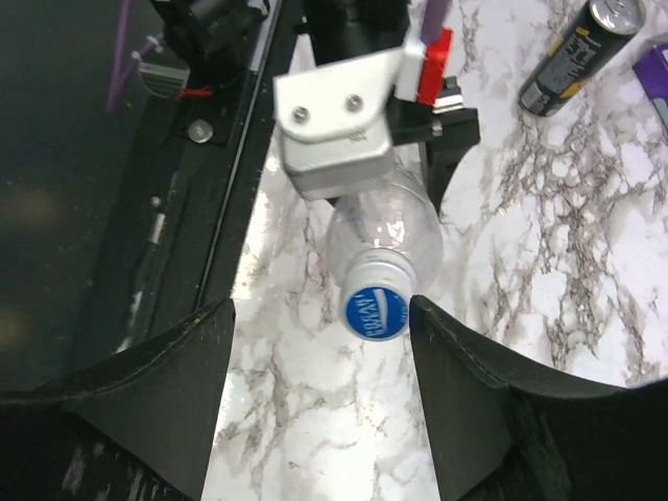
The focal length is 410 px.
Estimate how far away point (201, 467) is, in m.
0.11
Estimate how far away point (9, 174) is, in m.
0.49
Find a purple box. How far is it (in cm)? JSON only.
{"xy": [650, 68], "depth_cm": 51.6}
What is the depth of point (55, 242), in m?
0.47
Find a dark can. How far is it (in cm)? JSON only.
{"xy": [603, 25], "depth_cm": 37.9}
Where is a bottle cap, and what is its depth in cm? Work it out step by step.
Pixel: (379, 286)
Opposite edges: (368, 340), (386, 250)
Apparent size = sqrt((386 - 368)**2 + (340 - 250)**2) = 92 px
Physical size ~ 3.7 cm
Depth = focal length * physical size / apparent size = 410 * 3.7 / 92 = 16.5 cm
